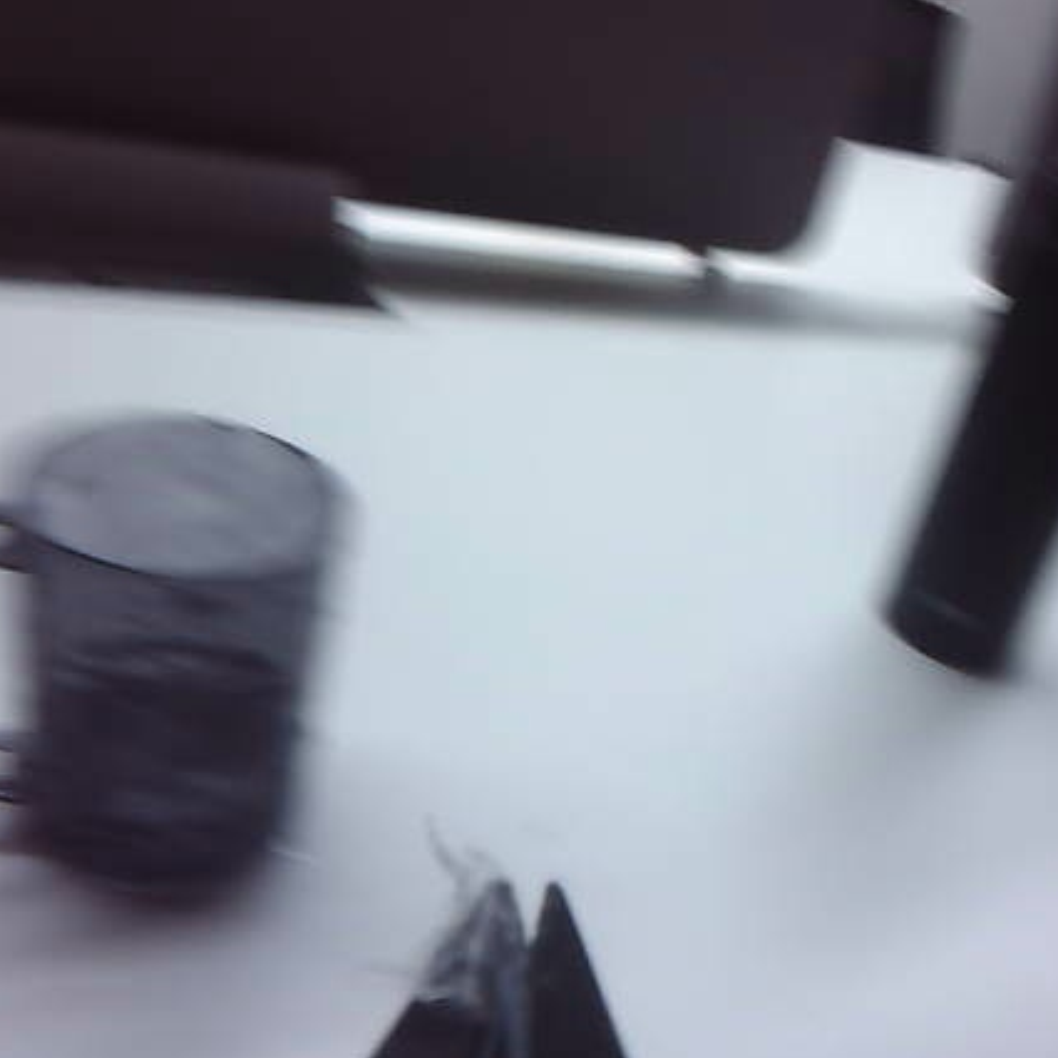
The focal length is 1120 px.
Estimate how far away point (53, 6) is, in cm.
62.1
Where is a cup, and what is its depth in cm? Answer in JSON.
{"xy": [170, 537], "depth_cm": 31.6}
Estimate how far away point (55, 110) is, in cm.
64.8
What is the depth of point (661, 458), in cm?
59.6
